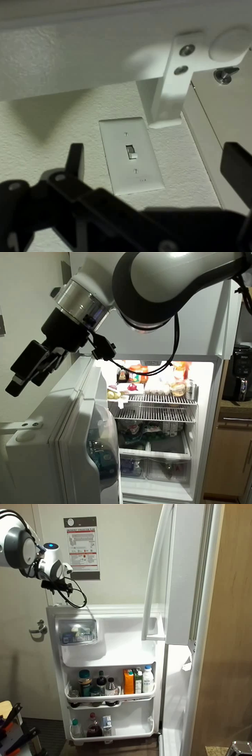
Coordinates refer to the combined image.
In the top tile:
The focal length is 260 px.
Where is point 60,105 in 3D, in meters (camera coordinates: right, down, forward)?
(-0.105, -0.033, 0.403)

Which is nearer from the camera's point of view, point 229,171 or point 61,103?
point 229,171

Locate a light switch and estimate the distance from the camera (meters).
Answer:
(131, 157), 0.372 meters

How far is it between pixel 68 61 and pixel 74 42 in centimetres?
1.5

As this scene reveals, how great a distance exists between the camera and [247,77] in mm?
554

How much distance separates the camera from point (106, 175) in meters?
0.361

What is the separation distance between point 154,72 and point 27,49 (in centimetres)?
9.1

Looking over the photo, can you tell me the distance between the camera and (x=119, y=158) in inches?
14.77

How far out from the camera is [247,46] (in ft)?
0.622

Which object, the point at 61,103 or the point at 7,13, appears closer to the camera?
the point at 7,13

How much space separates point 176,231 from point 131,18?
0.375 ft

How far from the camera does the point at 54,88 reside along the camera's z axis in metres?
0.179

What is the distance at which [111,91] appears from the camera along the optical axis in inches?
17.36

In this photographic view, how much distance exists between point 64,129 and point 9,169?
3.77 inches

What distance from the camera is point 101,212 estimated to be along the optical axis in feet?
0.280

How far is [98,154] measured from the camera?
14.79 inches

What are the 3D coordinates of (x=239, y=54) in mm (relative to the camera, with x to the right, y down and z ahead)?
(82, -52, 194)

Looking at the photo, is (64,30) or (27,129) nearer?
(64,30)
